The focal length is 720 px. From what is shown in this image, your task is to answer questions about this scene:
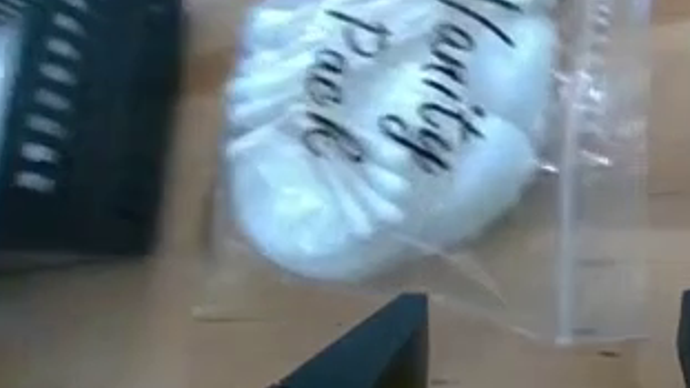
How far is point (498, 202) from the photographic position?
133mm

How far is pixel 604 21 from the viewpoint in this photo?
0.473 feet

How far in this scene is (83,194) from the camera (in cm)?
19.4

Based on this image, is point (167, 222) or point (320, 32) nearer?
point (320, 32)

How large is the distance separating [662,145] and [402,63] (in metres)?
0.053

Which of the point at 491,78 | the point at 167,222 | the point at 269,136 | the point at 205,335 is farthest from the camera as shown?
the point at 167,222

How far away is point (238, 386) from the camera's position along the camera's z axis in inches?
7.13

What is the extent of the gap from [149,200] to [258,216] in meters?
0.066

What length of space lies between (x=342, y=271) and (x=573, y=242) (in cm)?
4.6

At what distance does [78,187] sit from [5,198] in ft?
0.066

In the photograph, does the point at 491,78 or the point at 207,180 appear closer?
the point at 491,78

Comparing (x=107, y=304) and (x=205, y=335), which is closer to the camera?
(x=205, y=335)

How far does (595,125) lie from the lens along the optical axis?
139 mm

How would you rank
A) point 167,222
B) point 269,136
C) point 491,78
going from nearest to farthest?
point 491,78
point 269,136
point 167,222

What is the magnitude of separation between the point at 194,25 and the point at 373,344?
17.3cm

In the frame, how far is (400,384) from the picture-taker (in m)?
0.086

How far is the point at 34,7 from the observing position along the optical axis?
7.25 inches

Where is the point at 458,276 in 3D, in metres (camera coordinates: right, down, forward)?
(0.024, 0.017, 0.151)

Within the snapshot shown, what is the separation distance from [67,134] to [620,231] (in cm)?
13.3

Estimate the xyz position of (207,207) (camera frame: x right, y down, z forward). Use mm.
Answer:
(-36, 4, 207)

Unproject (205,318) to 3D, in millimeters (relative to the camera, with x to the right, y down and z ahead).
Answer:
(-34, 32, 195)

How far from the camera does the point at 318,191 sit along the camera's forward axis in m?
0.148

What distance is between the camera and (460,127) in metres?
0.133
